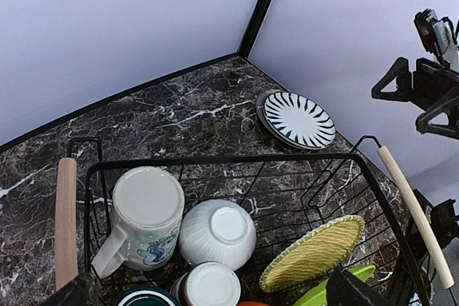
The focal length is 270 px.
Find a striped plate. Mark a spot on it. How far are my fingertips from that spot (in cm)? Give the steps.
Where the fingertips would meet: at (212, 289), depth ≈ 9.2 cm
Striped plate: at (294, 115), depth ≈ 68.0 cm
Ahead = object depth - fingertip depth = 68.0 - 9.2 = 58.8 cm
Right of the fingertips ≈ 22.4 cm
Down from the fingertips ≈ -12.8 cm
Distance = sqrt(ahead^2 + right^2 + down^2) = sqrt(58.8^2 + 22.4^2 + (-12.8)^2) = 64.2 cm
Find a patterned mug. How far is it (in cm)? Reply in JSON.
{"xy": [148, 196], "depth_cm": 27.0}
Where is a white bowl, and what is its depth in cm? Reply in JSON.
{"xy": [217, 232], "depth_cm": 34.5}
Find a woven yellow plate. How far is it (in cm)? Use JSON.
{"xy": [322, 248], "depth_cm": 36.8}
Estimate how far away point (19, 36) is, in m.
0.34
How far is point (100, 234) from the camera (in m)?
0.39
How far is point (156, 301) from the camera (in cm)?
25.1
